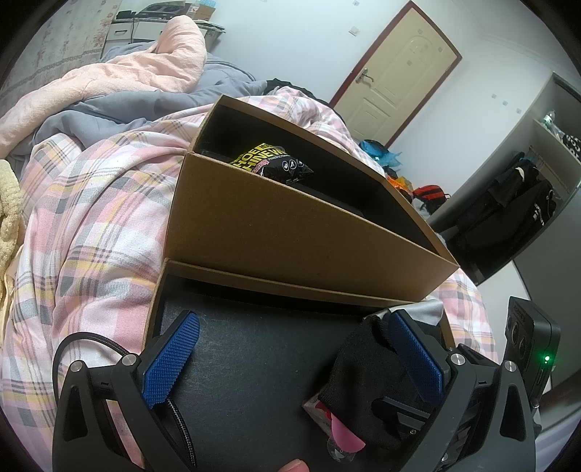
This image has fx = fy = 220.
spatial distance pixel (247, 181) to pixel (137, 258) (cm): 9.0
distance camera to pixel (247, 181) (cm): 9.4
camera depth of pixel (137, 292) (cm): 11.5
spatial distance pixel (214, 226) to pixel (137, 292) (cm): 7.0
